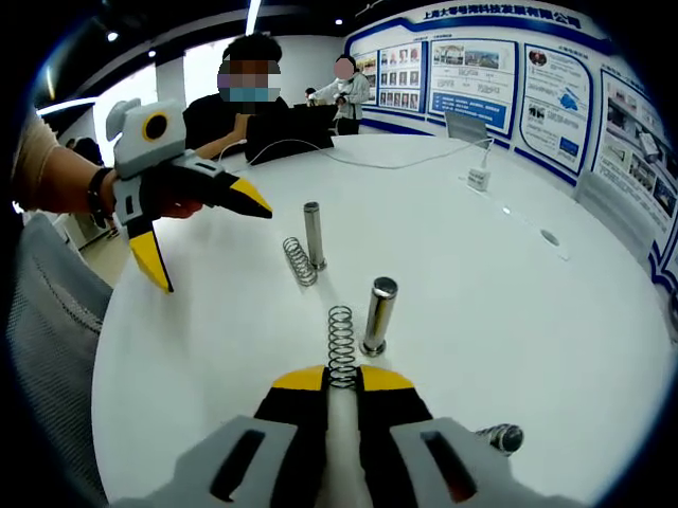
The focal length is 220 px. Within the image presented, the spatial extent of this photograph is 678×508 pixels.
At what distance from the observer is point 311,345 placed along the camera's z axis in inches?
5.31

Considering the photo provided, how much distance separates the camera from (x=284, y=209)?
0.893ft

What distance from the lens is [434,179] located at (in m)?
0.364

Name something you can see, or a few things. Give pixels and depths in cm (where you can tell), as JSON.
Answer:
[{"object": "spring", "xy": [299, 260], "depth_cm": 19.0}, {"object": "seated person", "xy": [249, 101]}]

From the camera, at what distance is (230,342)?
5.23 inches

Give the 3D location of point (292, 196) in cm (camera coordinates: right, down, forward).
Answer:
(-7.1, -9.3, 30.2)

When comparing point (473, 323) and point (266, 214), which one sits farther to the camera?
point (266, 214)

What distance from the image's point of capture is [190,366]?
4.49 inches

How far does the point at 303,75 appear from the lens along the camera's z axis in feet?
10.346

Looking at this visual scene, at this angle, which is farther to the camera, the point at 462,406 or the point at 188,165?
the point at 188,165

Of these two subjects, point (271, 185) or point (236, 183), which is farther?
point (271, 185)

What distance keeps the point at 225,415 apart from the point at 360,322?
0.109 metres

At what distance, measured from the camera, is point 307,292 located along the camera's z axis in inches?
6.64

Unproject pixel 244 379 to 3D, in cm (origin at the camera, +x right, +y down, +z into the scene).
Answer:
(-6.1, 7.2, 11.4)

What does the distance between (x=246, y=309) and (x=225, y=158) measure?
1.969ft

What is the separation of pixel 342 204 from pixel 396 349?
19.8 cm

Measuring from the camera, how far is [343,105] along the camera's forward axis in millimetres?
1920

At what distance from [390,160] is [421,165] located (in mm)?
68
